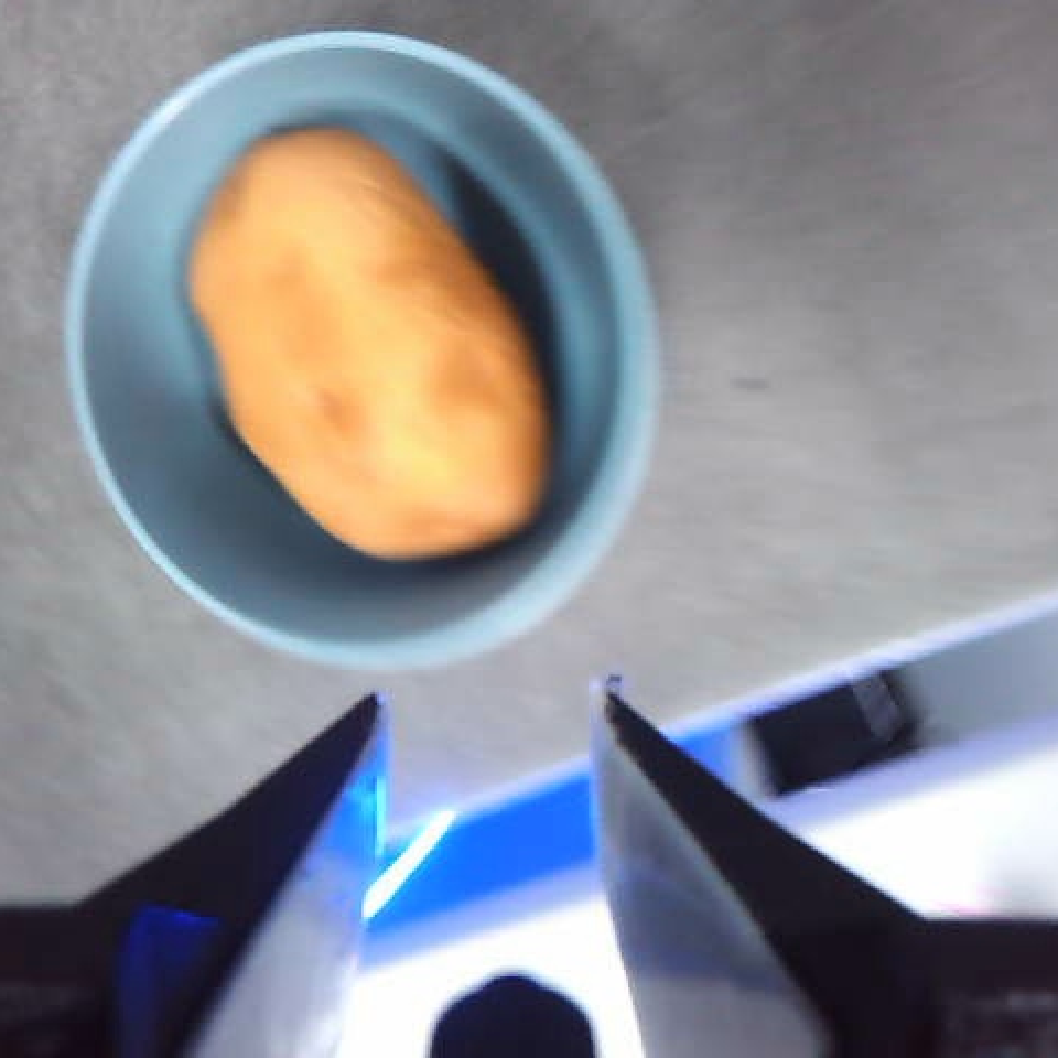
The object referred to as the potato at pixel (366, 340) is roughly 9.8 cm long.
Measured from the camera, the potato at pixel (366, 340) is 20.3 cm away.
The vector from the potato at pixel (366, 340) to the blue bowl at pixel (153, 519) has a length of 6.9 cm.
